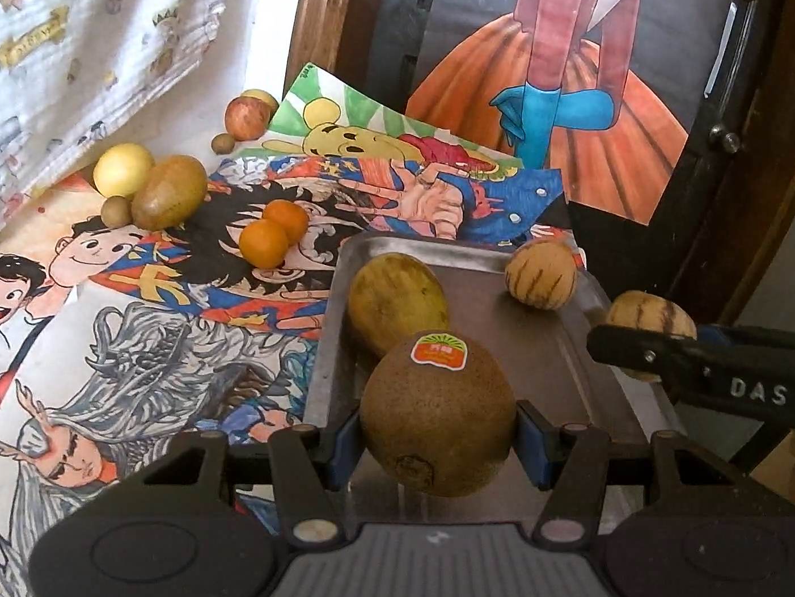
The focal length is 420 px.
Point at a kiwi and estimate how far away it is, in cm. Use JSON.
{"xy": [438, 416], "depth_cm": 11.9}
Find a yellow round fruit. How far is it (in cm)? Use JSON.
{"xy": [122, 168], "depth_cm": 27.3}
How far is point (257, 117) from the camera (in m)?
0.47
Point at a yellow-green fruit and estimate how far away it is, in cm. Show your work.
Position in the image: (397, 302)
Endpoints: (349, 318), (438, 281)
Apparent span = √((438 - 349)² + (318 - 281)²) = 96 px
Real span ≈ 5.0 cm
Depth = focal length · real span / apparent span = 420 · 5.0 / 96 = 21.9 cm
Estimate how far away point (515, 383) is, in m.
0.24
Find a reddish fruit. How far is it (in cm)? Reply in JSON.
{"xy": [246, 118], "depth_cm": 45.8}
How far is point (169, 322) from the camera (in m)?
0.20
